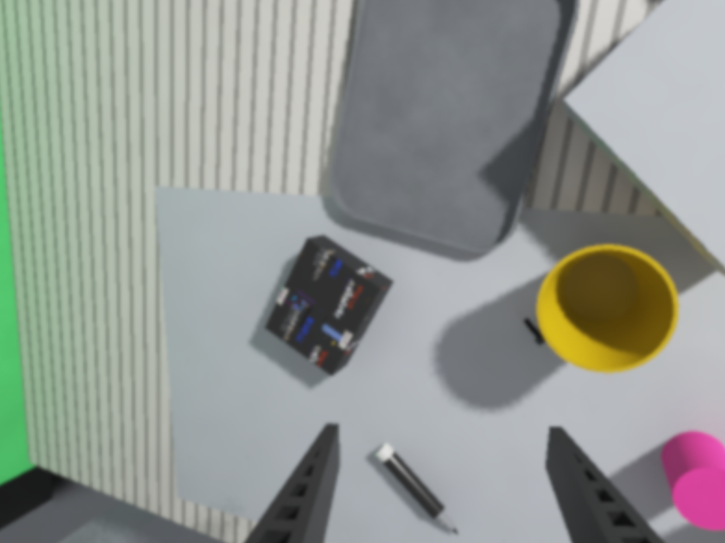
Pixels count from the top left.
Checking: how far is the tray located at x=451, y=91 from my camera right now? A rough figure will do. 42 cm
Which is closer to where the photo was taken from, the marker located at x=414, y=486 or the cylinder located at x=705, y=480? the cylinder
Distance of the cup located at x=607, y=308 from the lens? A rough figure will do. 39 cm
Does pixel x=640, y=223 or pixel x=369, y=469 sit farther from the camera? pixel x=369, y=469
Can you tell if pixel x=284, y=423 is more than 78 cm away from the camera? no
